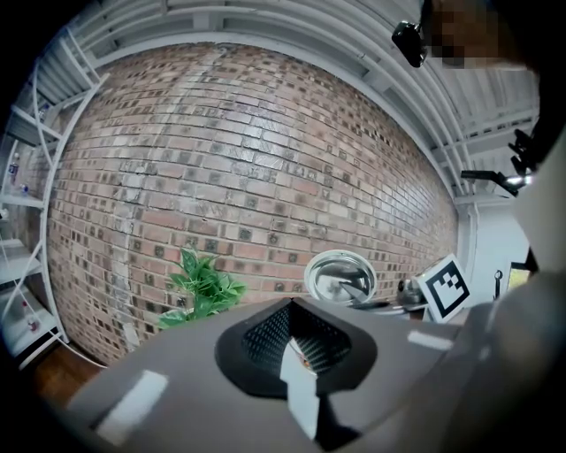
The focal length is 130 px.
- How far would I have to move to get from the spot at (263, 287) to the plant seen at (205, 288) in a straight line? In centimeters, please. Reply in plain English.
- They're about 24.8 centimetres apart.
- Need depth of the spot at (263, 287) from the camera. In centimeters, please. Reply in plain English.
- Depth: 49.1 centimetres.
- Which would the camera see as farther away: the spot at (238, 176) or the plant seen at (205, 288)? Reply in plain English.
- Farther: the spot at (238, 176)
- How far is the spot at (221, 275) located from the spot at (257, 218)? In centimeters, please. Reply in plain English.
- About 24.8 centimetres apart.
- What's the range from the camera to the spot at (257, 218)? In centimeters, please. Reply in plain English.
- Close to 48.6 centimetres.
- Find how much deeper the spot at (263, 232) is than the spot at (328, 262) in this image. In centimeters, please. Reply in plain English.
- I'd say 27.0 centimetres.
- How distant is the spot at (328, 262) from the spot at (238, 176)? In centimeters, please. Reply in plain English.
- 42.9 centimetres or so.
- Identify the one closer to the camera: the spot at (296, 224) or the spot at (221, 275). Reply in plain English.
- That would be the spot at (221, 275).
